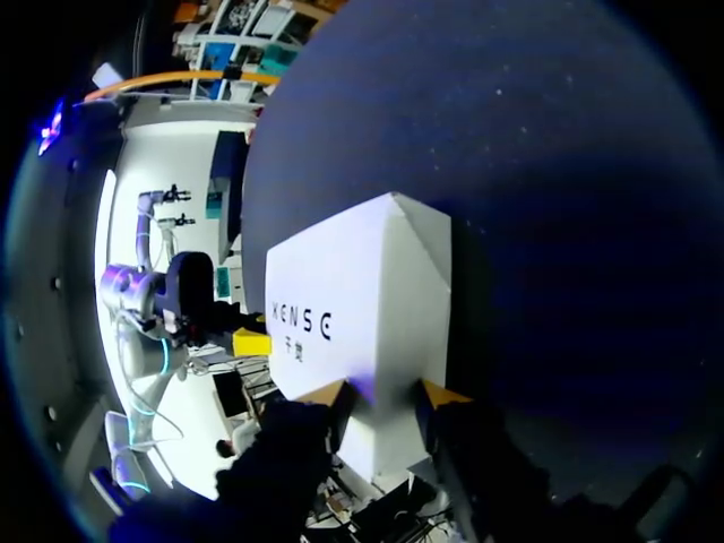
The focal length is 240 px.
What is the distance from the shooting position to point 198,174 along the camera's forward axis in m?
2.143

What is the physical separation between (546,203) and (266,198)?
17.85 inches

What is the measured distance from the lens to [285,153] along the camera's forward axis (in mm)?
316

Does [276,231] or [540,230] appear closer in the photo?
[540,230]

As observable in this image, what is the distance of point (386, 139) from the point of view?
15.1 centimetres

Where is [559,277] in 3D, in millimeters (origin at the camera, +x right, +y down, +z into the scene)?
(79, -5, 82)

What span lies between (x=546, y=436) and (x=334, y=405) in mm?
111

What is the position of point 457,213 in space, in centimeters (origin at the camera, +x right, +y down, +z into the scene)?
(4.3, -4.2, 11.9)

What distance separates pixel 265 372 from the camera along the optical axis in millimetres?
2212

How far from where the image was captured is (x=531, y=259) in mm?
92

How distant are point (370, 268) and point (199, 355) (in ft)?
6.205

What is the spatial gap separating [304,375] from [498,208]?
0.494 feet

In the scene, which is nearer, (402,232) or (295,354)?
(402,232)

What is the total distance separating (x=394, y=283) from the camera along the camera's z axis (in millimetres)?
95

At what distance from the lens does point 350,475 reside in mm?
2027

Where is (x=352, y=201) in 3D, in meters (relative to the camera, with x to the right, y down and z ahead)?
(-0.022, -0.074, 0.189)

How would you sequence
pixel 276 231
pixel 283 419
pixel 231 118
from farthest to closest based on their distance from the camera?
pixel 231 118, pixel 276 231, pixel 283 419

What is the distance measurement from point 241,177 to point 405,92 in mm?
1331

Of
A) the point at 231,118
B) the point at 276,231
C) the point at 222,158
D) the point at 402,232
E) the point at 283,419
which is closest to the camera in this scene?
the point at 283,419

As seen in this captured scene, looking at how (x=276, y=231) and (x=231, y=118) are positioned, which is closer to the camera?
(x=276, y=231)

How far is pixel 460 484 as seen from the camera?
0.044 m

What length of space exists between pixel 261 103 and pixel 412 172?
3670 millimetres

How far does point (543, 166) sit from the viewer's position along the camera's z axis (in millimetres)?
78
